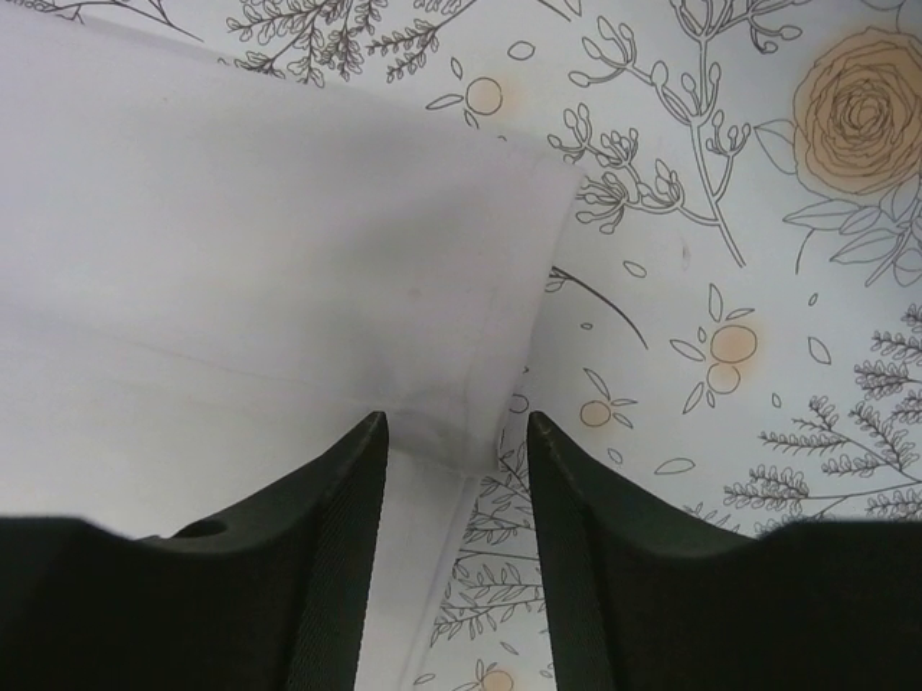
### Is the closest approach of the TCP's axis to the white fabric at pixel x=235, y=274 within 4 centimetres?
Options: Yes | No
No

### what's the forward distance to the white fabric from the fingertips along the tool axis
Options: 5.6 centimetres | 1.7 centimetres | 1.0 centimetres | 3.1 centimetres
3.1 centimetres

